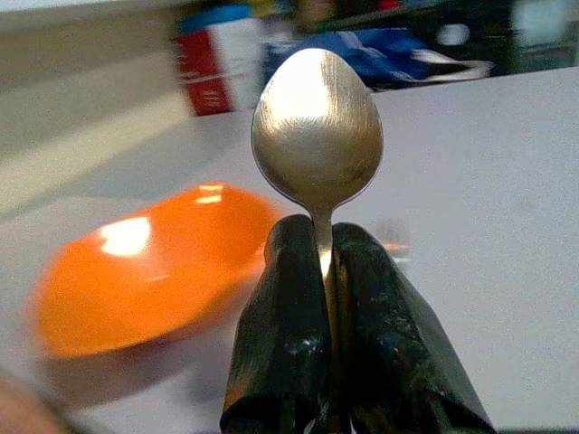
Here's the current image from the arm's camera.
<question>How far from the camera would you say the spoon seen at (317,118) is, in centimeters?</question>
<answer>10.8 centimeters</answer>
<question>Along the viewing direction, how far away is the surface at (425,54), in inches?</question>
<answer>33.8 inches</answer>
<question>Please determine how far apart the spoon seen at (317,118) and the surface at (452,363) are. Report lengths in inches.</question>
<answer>2.9 inches</answer>
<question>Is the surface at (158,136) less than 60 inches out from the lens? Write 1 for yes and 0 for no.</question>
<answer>1</answer>
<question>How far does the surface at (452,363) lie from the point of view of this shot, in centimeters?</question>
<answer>5.9 centimeters</answer>
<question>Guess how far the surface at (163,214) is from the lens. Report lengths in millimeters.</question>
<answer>316 millimeters</answer>
